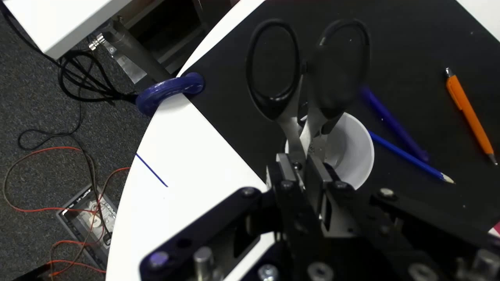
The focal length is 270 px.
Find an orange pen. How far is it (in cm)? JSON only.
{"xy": [454, 87], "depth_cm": 35.8}
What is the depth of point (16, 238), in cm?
108.9
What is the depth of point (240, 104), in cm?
37.5
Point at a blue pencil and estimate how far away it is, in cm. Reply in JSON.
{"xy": [391, 147], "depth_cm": 35.5}
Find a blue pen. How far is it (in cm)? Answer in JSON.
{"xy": [419, 152], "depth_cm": 34.9}
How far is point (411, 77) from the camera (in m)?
0.37
